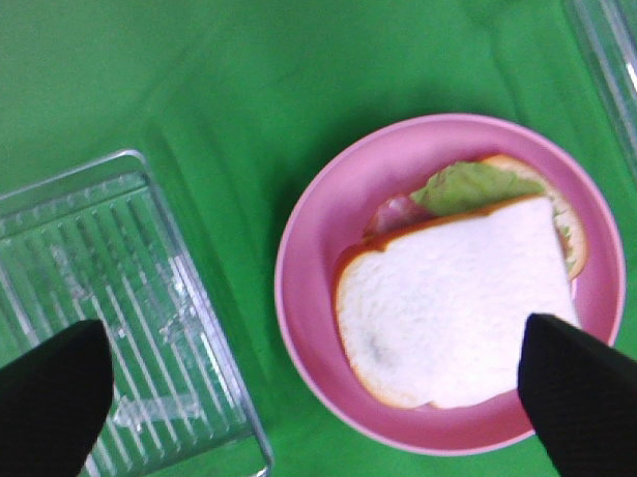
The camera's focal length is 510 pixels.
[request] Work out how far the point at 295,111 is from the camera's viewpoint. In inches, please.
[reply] 13 inches from the camera.
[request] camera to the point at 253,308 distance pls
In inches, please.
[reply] Looks like 13 inches.
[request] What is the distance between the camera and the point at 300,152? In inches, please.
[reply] Its depth is about 13 inches.
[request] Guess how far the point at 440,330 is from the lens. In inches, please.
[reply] Roughly 11 inches.
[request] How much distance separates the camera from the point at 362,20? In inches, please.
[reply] 12 inches from the camera.
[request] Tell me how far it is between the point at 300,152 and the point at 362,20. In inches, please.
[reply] It comes to 4 inches.
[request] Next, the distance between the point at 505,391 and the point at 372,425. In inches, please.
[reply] 4 inches
